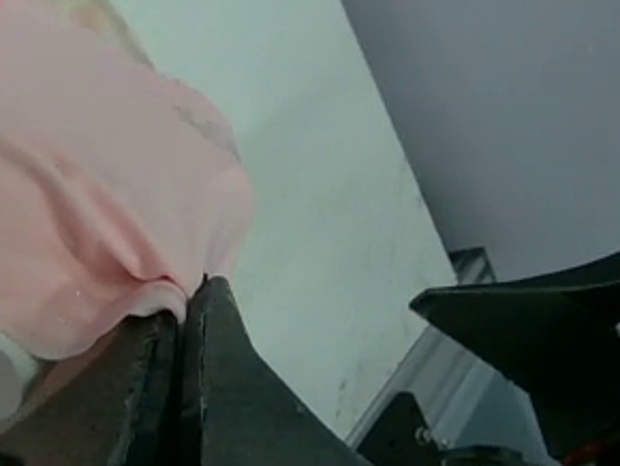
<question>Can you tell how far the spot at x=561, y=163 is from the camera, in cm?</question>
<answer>It's about 74.7 cm away.</answer>
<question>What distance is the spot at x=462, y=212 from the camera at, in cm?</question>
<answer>Roughly 81.9 cm.</answer>
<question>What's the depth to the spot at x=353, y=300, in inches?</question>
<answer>25.8 in from the camera.</answer>
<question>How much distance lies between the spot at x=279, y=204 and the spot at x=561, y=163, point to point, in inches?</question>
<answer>Estimated: 11.3 in.</answer>
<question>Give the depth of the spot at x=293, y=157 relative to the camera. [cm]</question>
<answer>The camera is 62.3 cm from the spot at x=293, y=157.</answer>
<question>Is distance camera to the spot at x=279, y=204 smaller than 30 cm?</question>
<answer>No.</answer>
